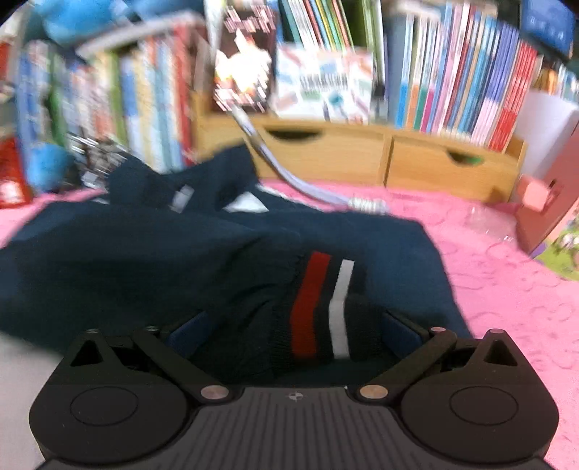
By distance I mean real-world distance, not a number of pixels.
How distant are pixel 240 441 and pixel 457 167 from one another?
38.1 cm

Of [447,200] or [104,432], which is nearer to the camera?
[104,432]

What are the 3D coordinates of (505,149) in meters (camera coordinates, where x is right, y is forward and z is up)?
(0.335, 0.315, 0.160)

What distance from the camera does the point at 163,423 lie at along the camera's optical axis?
1.64 inches

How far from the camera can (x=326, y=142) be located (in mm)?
307

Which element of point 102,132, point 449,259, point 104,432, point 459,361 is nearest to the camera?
point 104,432

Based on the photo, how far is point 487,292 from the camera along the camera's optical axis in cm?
19.0

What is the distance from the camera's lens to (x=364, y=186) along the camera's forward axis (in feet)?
1.073

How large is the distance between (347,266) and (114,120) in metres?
0.396

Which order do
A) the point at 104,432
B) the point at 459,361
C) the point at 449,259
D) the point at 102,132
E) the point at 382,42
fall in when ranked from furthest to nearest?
the point at 102,132
the point at 382,42
the point at 449,259
the point at 459,361
the point at 104,432

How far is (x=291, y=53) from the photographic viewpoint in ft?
0.841

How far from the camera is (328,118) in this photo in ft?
0.971

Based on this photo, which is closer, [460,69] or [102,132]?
[460,69]

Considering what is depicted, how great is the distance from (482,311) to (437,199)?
18.2 cm

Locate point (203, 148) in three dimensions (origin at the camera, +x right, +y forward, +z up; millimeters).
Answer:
(-116, 315, 129)

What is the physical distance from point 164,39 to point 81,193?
0.853 ft

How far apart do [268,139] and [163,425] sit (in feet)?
1.017

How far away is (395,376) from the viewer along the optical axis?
0.202ft

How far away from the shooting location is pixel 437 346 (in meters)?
0.074

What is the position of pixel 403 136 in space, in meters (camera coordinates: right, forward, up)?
(0.134, 0.298, 0.140)

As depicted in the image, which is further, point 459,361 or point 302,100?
point 302,100

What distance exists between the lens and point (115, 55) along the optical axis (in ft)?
0.823

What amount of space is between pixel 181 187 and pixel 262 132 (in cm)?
11.6
